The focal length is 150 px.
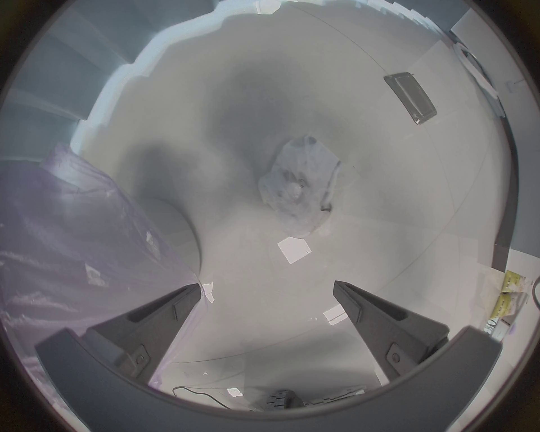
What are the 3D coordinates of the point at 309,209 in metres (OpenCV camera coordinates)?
(0.039, -0.006, 0.140)

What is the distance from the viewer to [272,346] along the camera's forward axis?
222 mm

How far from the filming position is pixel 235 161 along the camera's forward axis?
19.8 centimetres

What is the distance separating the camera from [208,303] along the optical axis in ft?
0.723

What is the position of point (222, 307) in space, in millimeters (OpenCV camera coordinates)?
(-80, 158, 219)

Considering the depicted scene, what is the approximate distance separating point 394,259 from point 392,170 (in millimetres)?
147

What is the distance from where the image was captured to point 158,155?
20.2 cm

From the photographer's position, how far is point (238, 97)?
0.619 ft

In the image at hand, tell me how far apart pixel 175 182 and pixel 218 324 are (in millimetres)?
260

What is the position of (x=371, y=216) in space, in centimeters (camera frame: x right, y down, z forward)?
(15.2, 0.1, 19.1)

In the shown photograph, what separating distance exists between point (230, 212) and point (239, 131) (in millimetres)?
120

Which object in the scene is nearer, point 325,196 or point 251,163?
point 325,196

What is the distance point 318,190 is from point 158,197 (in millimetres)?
247

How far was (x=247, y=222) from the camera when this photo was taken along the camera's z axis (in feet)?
0.670

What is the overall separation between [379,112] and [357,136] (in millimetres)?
76

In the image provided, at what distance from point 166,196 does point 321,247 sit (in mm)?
257

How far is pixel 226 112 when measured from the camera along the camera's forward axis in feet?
0.629

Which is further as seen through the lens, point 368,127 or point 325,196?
point 368,127

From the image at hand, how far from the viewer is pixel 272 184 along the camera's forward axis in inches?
6.47

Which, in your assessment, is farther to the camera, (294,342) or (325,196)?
(294,342)

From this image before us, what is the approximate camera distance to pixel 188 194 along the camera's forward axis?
0.205 m
